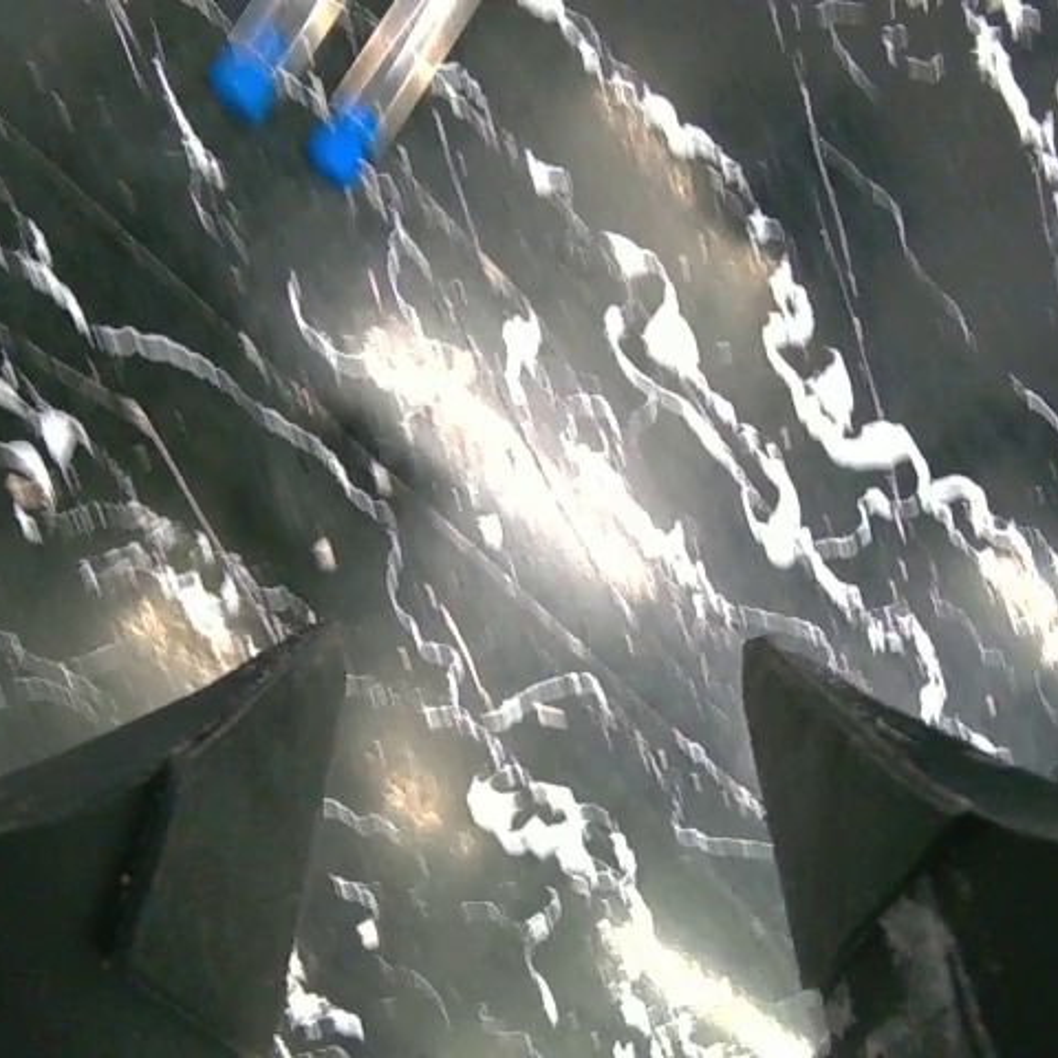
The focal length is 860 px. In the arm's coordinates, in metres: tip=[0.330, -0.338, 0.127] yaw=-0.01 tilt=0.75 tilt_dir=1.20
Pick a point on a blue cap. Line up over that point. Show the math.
Blue cap: pixel (347, 137)
Where the gripper would land: (429, 537)
Error right in the image ~ -0.023 m
Error up in the image ~ 0.106 m
Image right, in the arm's axes = (cos(yaw), sin(yaw)) = (cos(-0.01), sin(-0.01)) = (1.000, -0.010)
Image up, in the arm's axes = (-sin(yaw), cos(yaw)) = (0.010, 1.000)
Move = error right * image right + error up * image up = -0.023 * (1.000, -0.010) + 0.106 * (0.010, 1.000) = (-0.022, 0.106) m
New position = tip + move = (0.330, -0.338) + (-0.022, 0.106) = (0.308, -0.232) m
Distance to move = sqrt((-0.022)**2 + 0.106**2) = 0.108 m
Already lined up (within 0.02 m)? 0.108 >= 0.02, so no
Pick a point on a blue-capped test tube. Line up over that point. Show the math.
Blue-capped test tube: pixel (411, 42)
Where the gripper would land: (429, 537)
Error right in the image ~ -0.005 m
Error up in the image ~ 0.133 m
Image right, in the arm's axes = (cos(yaw), sin(yaw)) = (cos(-0.01), sin(-0.01)) = (1.000, -0.010)
Image up, in the arm's axes = (-sin(yaw), cos(yaw)) = (0.010, 1.000)
Move = error right * image right + error up * image up = -0.005 * (1.000, -0.010) + 0.133 * (0.010, 1.000) = (-0.004, 0.133) m
New position = tip + move = (0.330, -0.338) + (-0.004, 0.133) = (0.326, -0.205) m
Distance to move = sqrt((-0.004)**2 + 0.133**2) = 0.133 m
Already lined up (within 0.02 m)? 0.133 >= 0.02, so no
